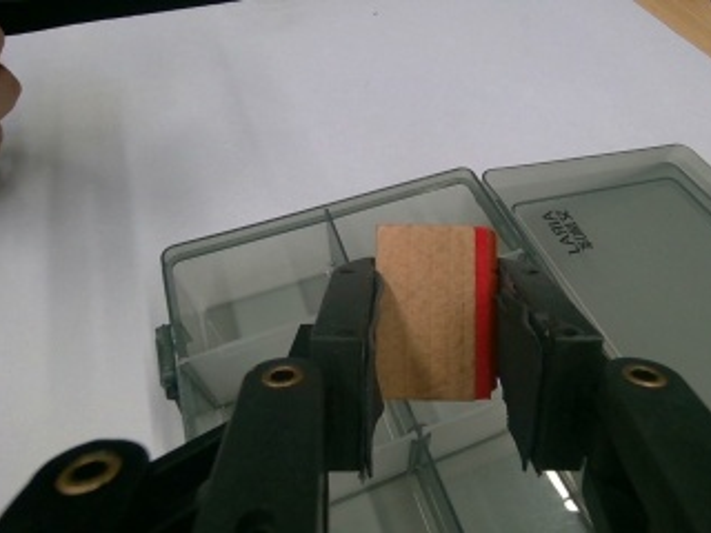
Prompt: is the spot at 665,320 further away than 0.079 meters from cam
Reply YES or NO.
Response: YES

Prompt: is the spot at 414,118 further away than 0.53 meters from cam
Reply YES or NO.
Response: NO

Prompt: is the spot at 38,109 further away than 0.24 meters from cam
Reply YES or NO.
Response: YES

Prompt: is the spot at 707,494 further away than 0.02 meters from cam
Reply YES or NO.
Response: YES

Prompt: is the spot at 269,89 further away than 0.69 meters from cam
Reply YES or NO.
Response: NO

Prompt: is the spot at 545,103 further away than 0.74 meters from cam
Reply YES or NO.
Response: NO

